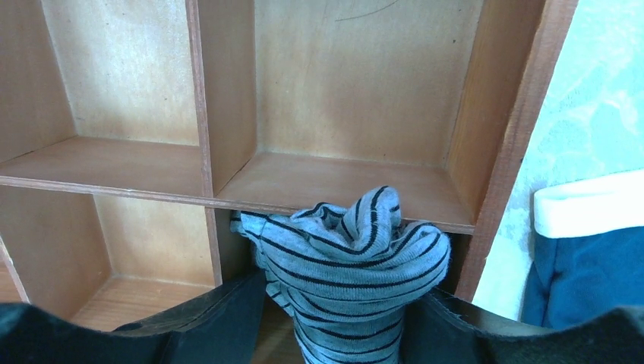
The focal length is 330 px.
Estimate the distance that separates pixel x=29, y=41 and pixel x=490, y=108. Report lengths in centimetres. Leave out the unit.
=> 16.8
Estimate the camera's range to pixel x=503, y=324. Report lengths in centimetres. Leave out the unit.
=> 7.6
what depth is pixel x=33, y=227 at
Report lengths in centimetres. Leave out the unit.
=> 13.7
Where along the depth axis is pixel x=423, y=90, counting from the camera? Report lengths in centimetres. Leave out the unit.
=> 12.6
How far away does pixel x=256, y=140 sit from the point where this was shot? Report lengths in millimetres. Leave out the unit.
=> 140
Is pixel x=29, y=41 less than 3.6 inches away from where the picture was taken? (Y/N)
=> N
